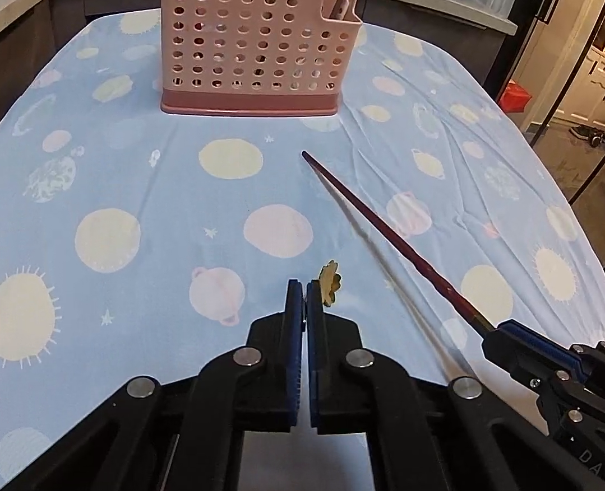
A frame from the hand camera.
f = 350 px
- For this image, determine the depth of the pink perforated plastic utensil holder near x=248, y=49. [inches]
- roughly 10.2 in
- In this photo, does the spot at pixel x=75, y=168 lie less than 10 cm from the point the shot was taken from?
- nope
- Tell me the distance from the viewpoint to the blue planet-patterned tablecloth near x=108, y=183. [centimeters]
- roughly 23.5 cm
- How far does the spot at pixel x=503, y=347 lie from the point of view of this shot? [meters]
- roughly 0.148 m
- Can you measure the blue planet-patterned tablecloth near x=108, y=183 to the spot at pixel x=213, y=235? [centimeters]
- roughly 9.8 cm
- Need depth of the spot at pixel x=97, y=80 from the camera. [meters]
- roughly 0.309 m
